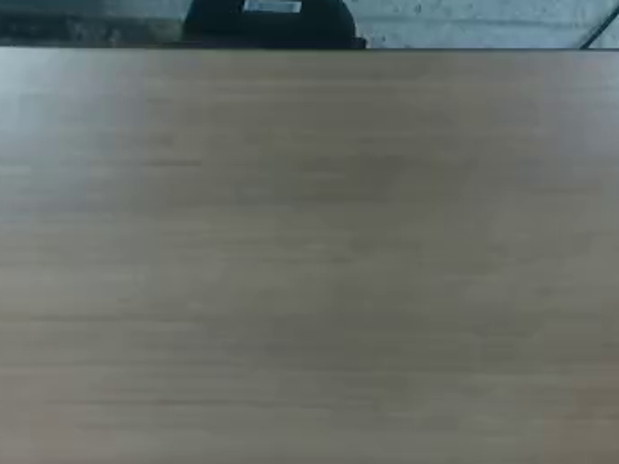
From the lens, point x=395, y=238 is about 22.2in away.
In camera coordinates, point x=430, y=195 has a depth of 22.2in.
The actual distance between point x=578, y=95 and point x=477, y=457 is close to 7.7in.
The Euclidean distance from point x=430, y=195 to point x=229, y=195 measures 4.1in.
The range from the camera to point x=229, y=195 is 21.6in.
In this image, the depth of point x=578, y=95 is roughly 22.2in.
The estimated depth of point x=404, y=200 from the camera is 22.1in.
